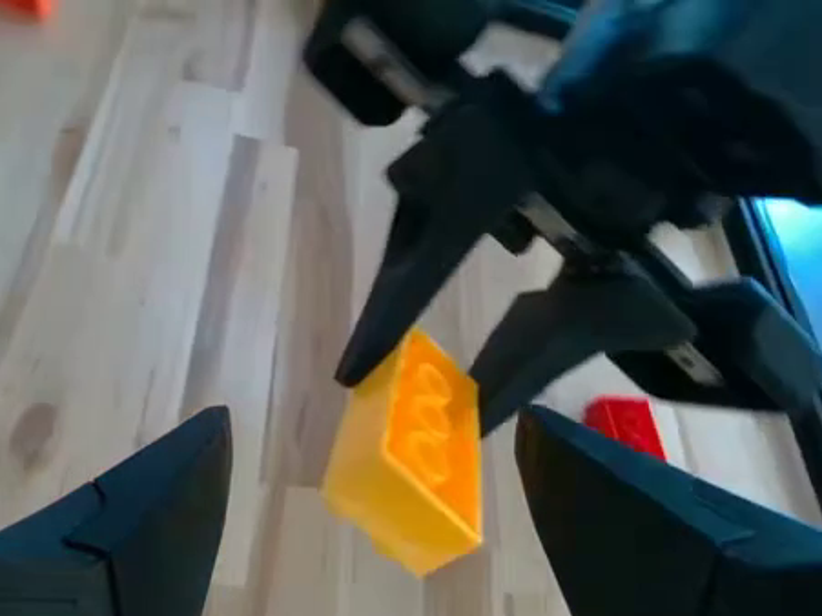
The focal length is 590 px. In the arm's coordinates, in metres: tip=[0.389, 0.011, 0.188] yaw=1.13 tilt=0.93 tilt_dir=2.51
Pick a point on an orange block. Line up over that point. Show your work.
Orange block: at (416, 485)
Going straight down, the gripper lands at: (244, 584)
Error right in the image ≈ 0.013 m
Error up in the image ≈ -0.004 m
Image right, in the arm's axes = (cos(yaw), sin(yaw)) = (cos(1.13), sin(1.13)) = (0.427, 0.904)
Image up, in the arm's axes = (-sin(yaw), cos(yaw)) = (-0.904, 0.427)
Move = error right * image right + error up * image up = 0.013 * (0.427, 0.904) + (-0.004) * (-0.904, 0.427) = (0.009, 0.010) m
New position = tip + move = (0.389, 0.011) + (0.009, 0.010) = (0.398, 0.021) m
Distance to move = sqrt(0.009^2 + 0.010^2) = 0.013 m
Lined up before the move (within 0.02 m)? 0.013 < 0.02, so yes
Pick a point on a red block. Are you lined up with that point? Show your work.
Red block: at (618, 416)
Going straight down, the gripper lands at: (244, 584)
Error right in the image ≈ 0.219 m
Error up in the image ≈ 0.101 m
Image right, in the arm's axes = (cos(yaw), sin(yaw)) = (cos(1.13), sin(1.13)) = (0.427, 0.904)
Image up, in the arm's axes = (-sin(yaw), cos(yaw)) = (-0.904, 0.427)
Move = error right * image right + error up * image up = 0.219 * (0.427, 0.904) + 0.101 * (-0.904, 0.427) = (0.002, 0.241) m
New position = tip + move = (0.389, 0.011) + (0.002, 0.241) = (0.391, 0.252) m
Distance to move = sqrt(0.002^2 + 0.241^2) = 0.241 m
Lined up (within 0.02 m)? 0.241 >= 0.02, so no
